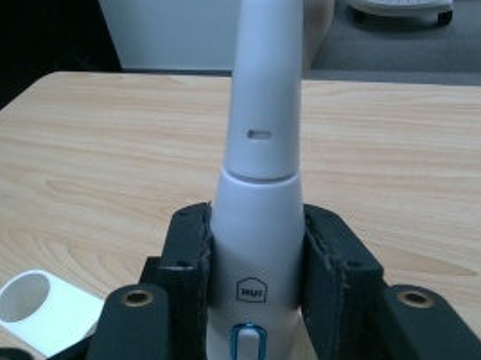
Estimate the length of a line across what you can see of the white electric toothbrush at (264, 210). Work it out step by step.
Actual size ≈ 2.0 cm
Edges: (212, 209), (302, 212)
Apparent size = √((302 - 212)² + (212 - 209)²) = 90 px
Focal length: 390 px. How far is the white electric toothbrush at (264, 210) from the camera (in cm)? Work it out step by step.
Depth = focal length × actual size / apparent size = 390 × 2.0 / 90 = 8.7 cm
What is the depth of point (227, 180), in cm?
8.5
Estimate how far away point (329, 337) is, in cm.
7.7
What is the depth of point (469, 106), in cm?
30.2
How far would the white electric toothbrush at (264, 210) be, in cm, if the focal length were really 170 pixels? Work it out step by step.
Depth = focal length × actual size / apparent size = 170 × 2.0 / 90 = 3.8 cm
